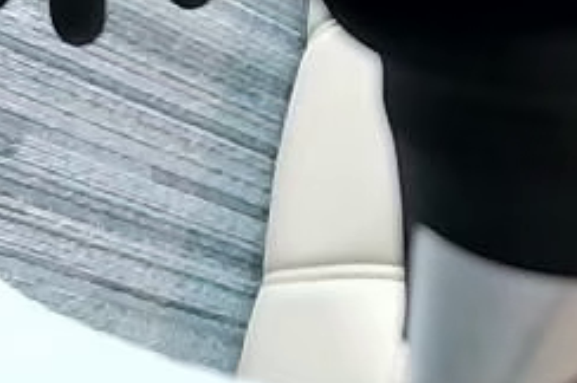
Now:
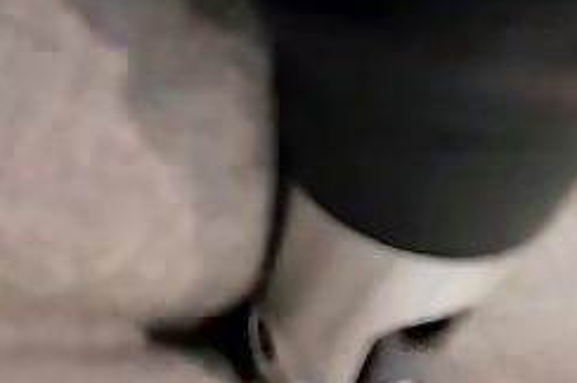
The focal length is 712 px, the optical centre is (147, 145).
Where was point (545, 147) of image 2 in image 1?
on the gripper
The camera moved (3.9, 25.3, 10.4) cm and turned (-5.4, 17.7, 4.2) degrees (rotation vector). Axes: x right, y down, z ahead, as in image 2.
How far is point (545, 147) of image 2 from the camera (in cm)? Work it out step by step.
Match in image 1: it moves with the camera, so can't triangulate
Estimated depth ≈ 6.9 cm
